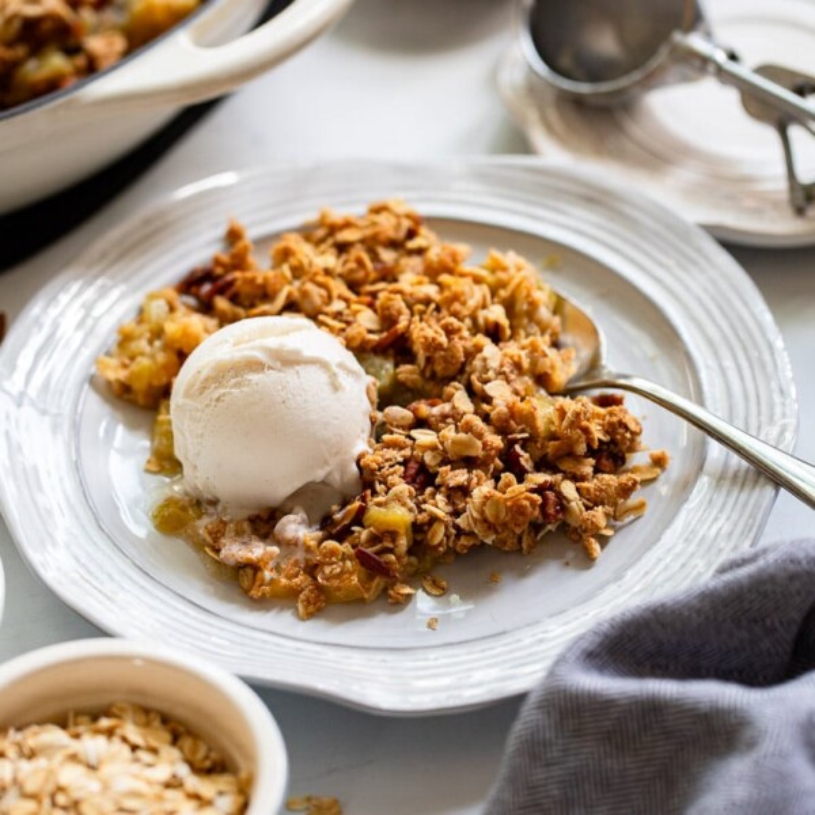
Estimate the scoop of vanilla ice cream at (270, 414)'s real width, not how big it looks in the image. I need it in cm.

5.5 cm.

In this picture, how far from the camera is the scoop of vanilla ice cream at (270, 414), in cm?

52.4 cm.

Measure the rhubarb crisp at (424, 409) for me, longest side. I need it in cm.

15.4 cm.

